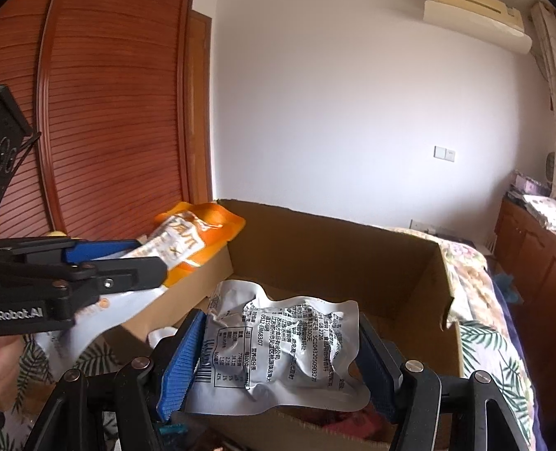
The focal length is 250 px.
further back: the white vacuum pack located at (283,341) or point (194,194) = Point (194,194)
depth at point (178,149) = 1.124m
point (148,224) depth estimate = 1.023m
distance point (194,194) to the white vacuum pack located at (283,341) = 1.289m
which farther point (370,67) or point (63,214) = Point (370,67)
